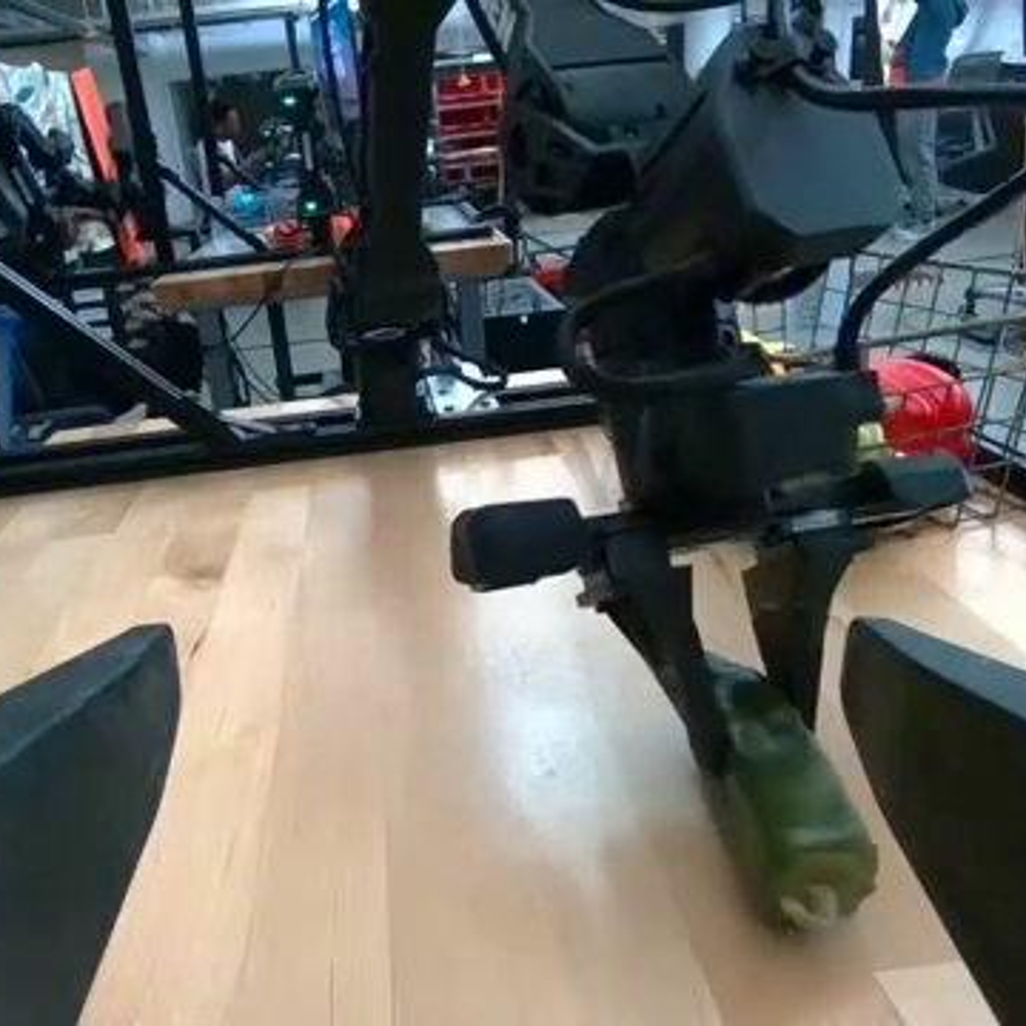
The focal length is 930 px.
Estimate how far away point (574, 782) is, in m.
0.364
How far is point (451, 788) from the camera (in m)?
0.367
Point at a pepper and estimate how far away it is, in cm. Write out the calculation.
Position in the image: (779, 807)
Endpoints: (712, 681), (842, 922)
Apparent span = √((842 − 712)² + (922 − 681)²) = 274 px
Real span ≈ 9.1 cm
Depth = focal length × real span ÷ apparent span = 930 × 9.1 ÷ 274 = 30.9 cm
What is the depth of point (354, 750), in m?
0.390
